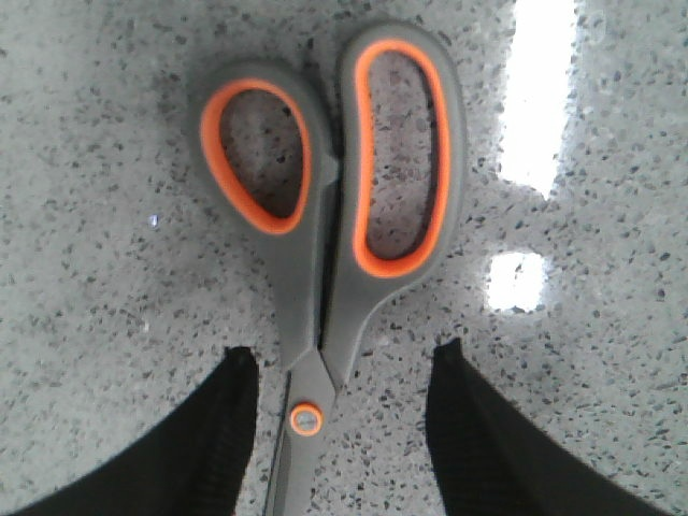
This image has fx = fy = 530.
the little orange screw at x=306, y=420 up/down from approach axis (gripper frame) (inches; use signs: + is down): 1.7
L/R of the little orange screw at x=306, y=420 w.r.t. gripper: left
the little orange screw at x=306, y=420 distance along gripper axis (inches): 1.7
